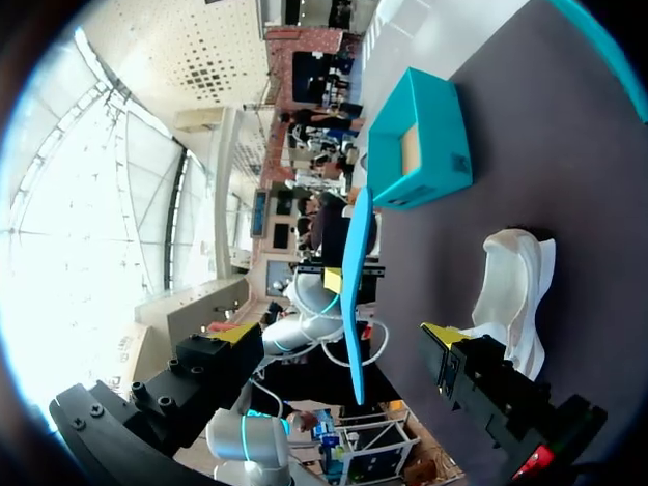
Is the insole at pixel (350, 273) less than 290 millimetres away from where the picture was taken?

yes

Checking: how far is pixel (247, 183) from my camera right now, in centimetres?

It's about 715.7 centimetres away.

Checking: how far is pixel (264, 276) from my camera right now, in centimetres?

Its depth is about 696.6 centimetres.

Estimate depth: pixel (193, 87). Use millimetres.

That's 4916 millimetres.

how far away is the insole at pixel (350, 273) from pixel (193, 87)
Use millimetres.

About 8347 millimetres apart.

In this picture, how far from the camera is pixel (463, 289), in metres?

That's 0.394 metres.

